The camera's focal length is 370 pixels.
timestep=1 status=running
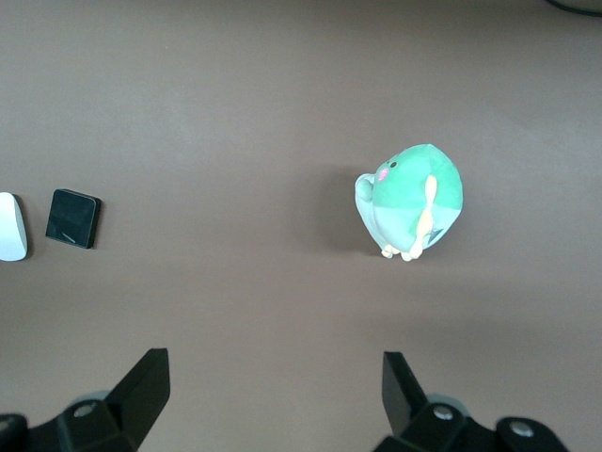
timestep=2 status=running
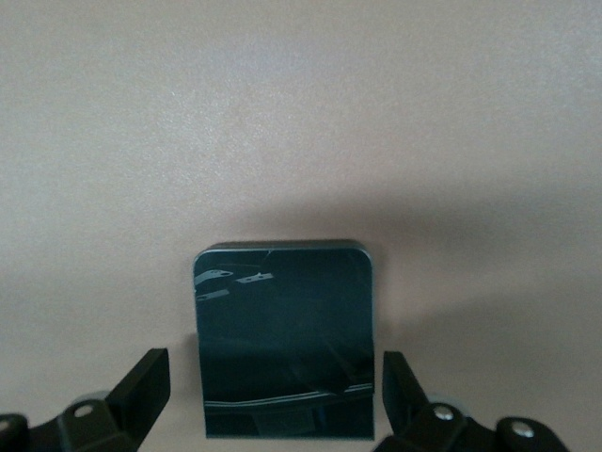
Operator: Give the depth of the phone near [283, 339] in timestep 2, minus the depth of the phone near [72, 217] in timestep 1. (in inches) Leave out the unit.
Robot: -17.2
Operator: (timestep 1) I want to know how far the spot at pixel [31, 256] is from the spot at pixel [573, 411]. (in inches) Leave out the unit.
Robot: 37.1
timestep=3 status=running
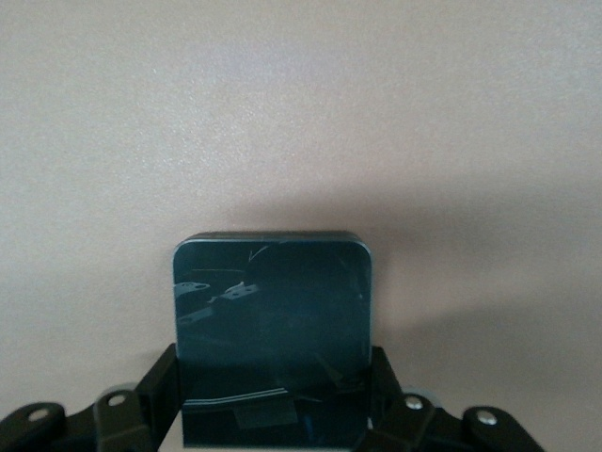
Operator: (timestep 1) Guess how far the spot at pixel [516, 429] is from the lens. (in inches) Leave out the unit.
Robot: 3.7
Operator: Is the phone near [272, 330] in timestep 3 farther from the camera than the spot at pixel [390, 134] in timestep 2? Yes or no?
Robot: No
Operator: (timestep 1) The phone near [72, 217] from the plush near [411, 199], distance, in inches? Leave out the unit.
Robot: 20.6
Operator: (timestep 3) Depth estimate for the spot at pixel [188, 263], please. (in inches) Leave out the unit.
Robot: 5.1
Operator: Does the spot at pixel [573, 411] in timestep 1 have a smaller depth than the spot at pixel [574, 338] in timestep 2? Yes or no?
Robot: No
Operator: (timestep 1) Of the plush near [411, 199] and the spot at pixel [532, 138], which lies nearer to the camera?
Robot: plush near [411, 199]
